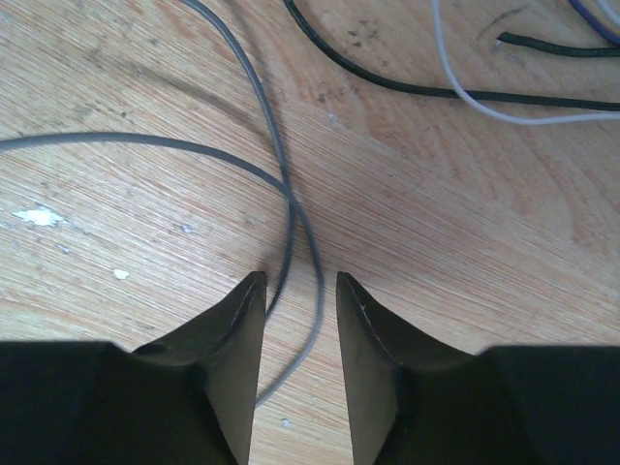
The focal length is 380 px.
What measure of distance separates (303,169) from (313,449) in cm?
14.8

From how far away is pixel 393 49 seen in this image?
4.69 inches

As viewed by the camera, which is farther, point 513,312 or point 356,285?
point 513,312

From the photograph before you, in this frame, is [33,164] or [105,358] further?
[33,164]

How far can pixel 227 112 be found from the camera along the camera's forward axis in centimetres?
12.6

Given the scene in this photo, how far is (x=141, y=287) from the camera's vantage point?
0.153m

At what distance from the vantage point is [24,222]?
0.140 meters

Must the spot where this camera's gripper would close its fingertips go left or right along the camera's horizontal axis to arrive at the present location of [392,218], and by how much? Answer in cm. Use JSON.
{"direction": "right", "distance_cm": 3.6}

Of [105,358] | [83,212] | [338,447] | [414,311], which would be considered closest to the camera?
[105,358]

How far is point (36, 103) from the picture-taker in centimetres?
12.3

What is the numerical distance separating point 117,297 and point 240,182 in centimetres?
7.3

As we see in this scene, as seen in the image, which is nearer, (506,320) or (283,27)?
(283,27)

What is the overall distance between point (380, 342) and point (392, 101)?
0.082m

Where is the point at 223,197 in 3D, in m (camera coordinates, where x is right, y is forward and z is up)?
(-0.032, 0.138, 0.014)

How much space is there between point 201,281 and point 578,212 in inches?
5.87

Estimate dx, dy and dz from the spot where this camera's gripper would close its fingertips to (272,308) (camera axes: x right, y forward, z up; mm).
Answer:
(-11, 10, -13)

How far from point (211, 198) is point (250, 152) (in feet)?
0.073

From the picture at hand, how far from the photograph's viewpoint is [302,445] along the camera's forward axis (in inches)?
7.63

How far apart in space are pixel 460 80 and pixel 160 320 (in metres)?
0.146

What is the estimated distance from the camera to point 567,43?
0.119 meters

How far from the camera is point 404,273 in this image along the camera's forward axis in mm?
153

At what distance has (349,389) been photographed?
0.119 metres

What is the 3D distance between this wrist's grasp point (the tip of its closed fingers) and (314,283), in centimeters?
0.8

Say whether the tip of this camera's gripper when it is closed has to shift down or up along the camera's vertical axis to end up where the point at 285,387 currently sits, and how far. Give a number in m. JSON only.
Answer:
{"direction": "down", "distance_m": 0.054}

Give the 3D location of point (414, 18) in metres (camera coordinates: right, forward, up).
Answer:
(0.031, 0.116, 0.066)

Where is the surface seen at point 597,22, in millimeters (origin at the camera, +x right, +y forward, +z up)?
(87, 116, 65)

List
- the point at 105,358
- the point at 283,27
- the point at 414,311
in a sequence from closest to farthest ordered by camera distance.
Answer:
1. the point at 105,358
2. the point at 283,27
3. the point at 414,311
